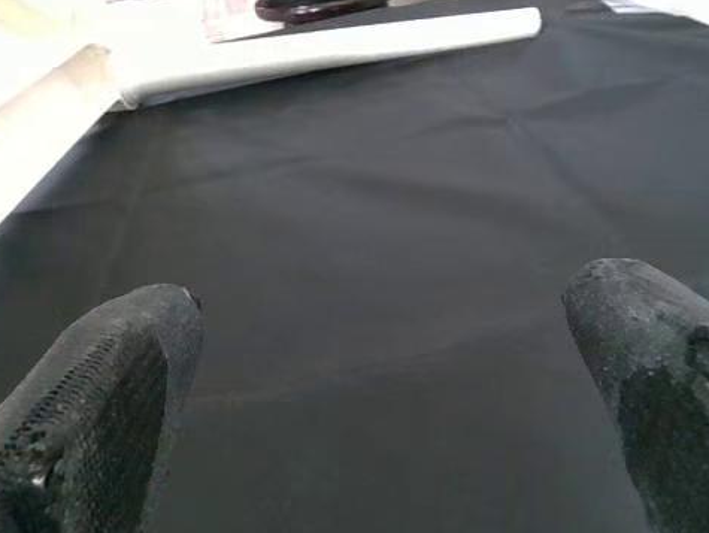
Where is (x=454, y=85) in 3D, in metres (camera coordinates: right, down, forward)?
(0.077, -0.140, 0.463)

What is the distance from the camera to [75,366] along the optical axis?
0.069 m

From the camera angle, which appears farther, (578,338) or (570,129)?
(570,129)

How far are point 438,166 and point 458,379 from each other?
6.64 inches

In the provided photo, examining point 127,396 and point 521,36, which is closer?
point 127,396

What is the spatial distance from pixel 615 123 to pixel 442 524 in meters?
0.284

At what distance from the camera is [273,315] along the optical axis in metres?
0.269

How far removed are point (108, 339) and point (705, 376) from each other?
0.228 feet

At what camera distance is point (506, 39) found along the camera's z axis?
51.7cm

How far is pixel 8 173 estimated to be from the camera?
0.336 meters

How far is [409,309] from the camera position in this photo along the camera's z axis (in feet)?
0.851

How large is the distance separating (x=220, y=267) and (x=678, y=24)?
16.99 inches

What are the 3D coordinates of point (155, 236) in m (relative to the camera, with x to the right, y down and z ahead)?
(-0.113, -0.017, 0.342)

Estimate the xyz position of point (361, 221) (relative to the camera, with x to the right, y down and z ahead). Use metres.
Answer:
(0.004, -0.024, 0.322)

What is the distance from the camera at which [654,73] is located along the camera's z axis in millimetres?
422

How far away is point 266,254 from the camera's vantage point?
310 mm

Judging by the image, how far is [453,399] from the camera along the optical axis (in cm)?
21.8

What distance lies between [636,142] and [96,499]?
1.151 ft

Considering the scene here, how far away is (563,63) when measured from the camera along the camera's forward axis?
0.463 m

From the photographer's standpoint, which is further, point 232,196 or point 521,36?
point 521,36

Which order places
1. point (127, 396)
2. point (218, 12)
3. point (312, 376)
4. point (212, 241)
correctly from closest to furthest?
point (127, 396), point (312, 376), point (212, 241), point (218, 12)

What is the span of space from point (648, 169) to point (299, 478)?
242 millimetres

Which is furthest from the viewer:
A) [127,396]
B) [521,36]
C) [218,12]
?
[218,12]
